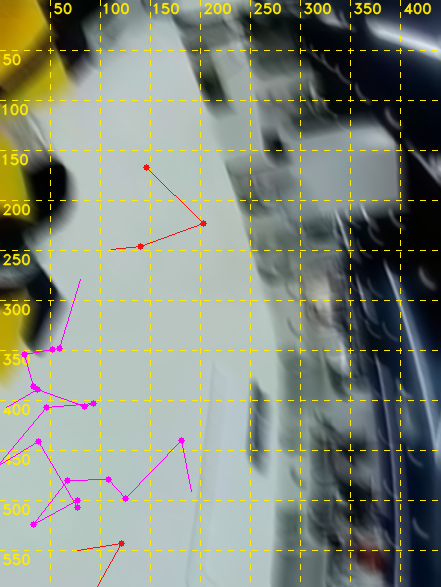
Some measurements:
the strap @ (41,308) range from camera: 147 mm
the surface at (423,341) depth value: 4770 mm
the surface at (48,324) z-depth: 150 mm
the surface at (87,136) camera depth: 204 mm
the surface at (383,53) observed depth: 3722 mm
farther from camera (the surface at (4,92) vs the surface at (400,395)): The surface at (400,395)
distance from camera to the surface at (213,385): 395 mm
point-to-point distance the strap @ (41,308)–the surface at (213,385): 275 mm
